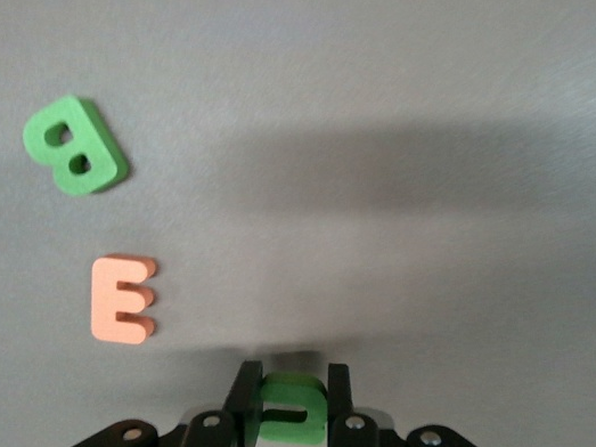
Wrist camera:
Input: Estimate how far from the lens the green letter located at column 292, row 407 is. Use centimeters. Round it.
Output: Roughly 16 centimeters from the viewpoint.
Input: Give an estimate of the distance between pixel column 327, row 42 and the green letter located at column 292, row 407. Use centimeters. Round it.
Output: My estimate is 13 centimeters.
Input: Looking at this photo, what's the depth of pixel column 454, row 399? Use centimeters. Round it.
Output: I'd say 17 centimeters.
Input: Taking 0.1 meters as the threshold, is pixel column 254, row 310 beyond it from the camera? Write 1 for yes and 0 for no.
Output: 1
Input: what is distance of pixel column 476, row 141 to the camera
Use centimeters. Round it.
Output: Looks like 15 centimeters.
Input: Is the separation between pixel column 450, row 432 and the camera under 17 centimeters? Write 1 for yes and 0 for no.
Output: 1
